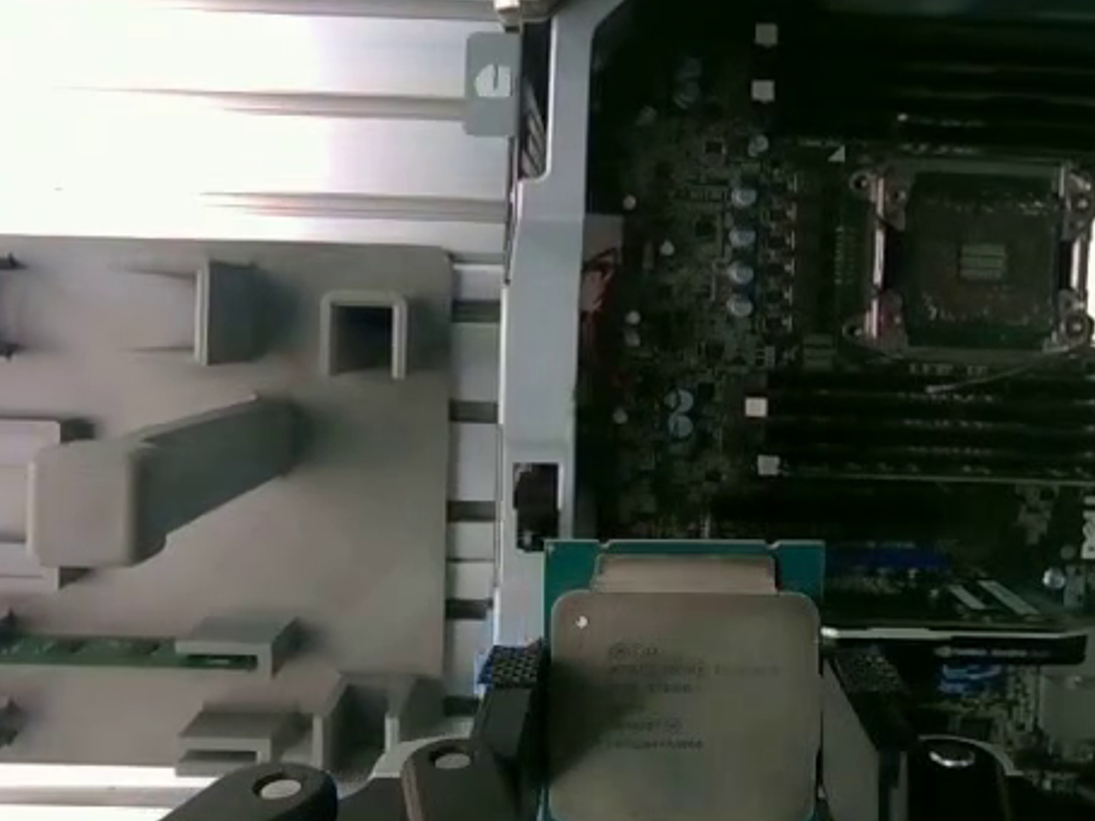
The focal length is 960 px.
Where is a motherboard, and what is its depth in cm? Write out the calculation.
Location: (956, 302)
Edge pixels: (928, 685), (982, 28)
Size in the image = √((982 - 928)² + (685 - 28)²) = 659 px
True size ≈ 25.2 cm
Depth = focal length × true size / size in the image = 960 × 25.2 / 659 = 36.7 cm
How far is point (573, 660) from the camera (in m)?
0.145
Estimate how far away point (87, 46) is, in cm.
37.1
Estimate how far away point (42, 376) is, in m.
0.366
